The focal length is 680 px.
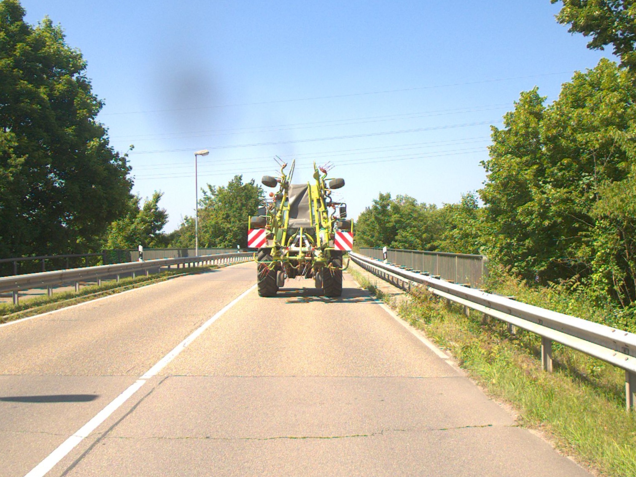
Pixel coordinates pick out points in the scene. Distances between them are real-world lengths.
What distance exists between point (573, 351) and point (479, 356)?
1074mm

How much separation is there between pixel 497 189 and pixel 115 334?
11.0m

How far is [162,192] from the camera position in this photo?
52921 mm

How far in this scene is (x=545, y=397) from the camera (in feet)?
19.6

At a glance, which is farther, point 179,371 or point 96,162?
point 96,162

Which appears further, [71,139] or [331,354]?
[71,139]

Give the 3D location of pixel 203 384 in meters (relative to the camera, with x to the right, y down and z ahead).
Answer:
(-1.19, 1.43, 7.00)

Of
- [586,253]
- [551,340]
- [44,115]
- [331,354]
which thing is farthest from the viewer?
[44,115]

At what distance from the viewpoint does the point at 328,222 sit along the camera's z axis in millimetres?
16607

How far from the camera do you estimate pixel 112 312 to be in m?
13.8

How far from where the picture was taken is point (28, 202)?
28.5 meters

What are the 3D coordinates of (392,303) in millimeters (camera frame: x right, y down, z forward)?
(1693, 1404, 15591)

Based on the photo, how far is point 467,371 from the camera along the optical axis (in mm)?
7785

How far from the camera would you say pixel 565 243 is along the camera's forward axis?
17.3 meters

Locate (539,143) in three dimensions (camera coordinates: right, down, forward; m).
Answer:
(5.87, -2.41, 18.10)

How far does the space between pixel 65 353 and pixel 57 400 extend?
2716mm

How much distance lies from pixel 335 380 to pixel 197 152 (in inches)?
1306

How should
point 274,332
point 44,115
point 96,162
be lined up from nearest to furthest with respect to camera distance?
point 274,332
point 44,115
point 96,162

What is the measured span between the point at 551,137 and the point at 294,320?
9.11 metres

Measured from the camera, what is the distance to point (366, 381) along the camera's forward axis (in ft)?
23.5

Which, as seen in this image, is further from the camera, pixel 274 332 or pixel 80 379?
pixel 274 332

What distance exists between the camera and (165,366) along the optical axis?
7991 millimetres

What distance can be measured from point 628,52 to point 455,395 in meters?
5.68
